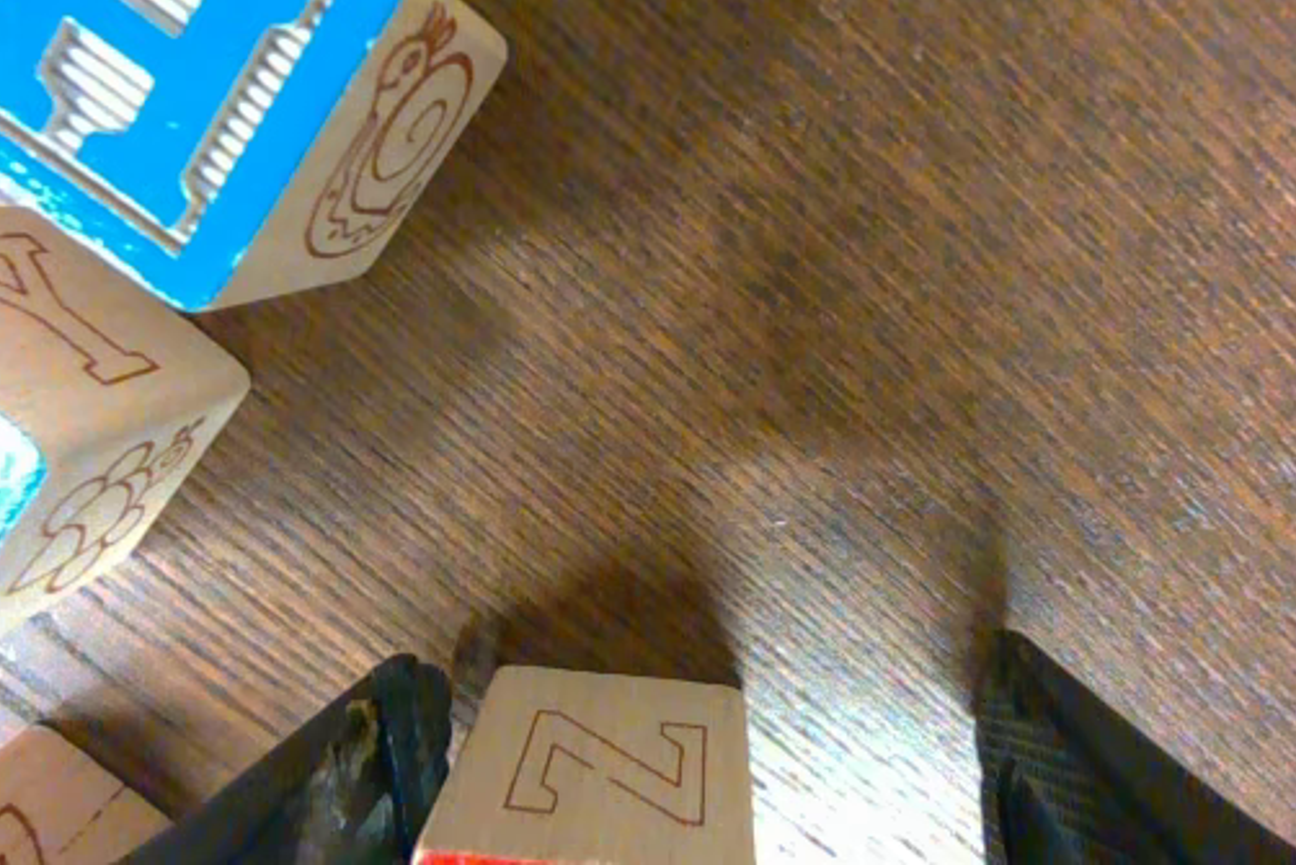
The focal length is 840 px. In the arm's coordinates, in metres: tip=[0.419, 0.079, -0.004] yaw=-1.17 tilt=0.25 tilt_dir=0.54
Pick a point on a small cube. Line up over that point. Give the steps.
Small cube: pixel (37, 812)
Spot straight below the gripper: (674, 698)
Offset right in the image ≈ -0.073 m
Offset up in the image ≈ -0.014 m
Image right, in the arm's axes = (cos(yaw), sin(yaw)) = (cos(-1.17), sin(-1.17)) = (0.390, -0.921)
Image up, in the arm's axes = (-sin(yaw), cos(yaw)) = (0.921, 0.390)
Move = offset right * image right + offset up * image up = -0.073 * (0.390, -0.921) + (-0.014) * (0.921, 0.390) = (-0.041, 0.062) m
New position = tip + move = (0.419, 0.079) + (-0.041, 0.062) = (0.378, 0.141) m
Distance to move = sqrt((-0.041)^2 + 0.062^2) = 0.074 m
Lined up already (within 0.02 m)? 0.074 >= 0.02, so no
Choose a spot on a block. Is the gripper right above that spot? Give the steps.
Block: pixel (207, 91)
Spot straight below the gripper: (674, 698)
Offset right in the image ≈ -0.031 m
Offset up in the image ≈ 0.062 m
Image right, in the arm's axes = (cos(yaw), sin(yaw)) = (cos(-1.17), sin(-1.17)) = (0.390, -0.921)
Image up, in the arm's axes = (-sin(yaw), cos(yaw)) = (0.921, 0.390)
Move = offset right * image right + offset up * image up = -0.031 * (0.390, -0.921) + 0.062 * (0.921, 0.390) = (0.045, 0.053) m
New position = tip + move = (0.419, 0.079) + (0.045, 0.053) = (0.464, 0.132) m
Distance to move = sqrt(0.045^2 + 0.053^2) = 0.070 m
Lined up (within 0.02 m)? 0.070 >= 0.02, so no
